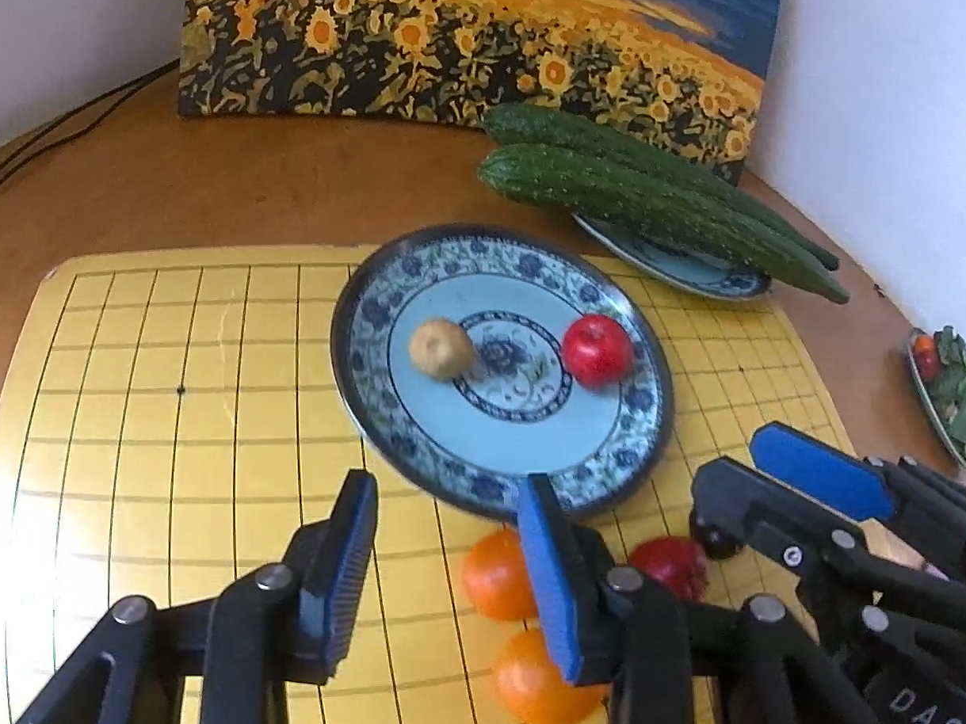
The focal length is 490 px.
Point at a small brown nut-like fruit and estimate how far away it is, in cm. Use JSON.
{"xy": [440, 350], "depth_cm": 17.7}
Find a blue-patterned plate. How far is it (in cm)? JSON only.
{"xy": [514, 418], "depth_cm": 18.8}
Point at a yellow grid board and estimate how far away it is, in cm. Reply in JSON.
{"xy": [171, 425], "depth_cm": 15.9}
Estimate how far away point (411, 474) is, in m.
0.154
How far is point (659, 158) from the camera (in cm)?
25.6
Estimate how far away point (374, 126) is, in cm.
31.3
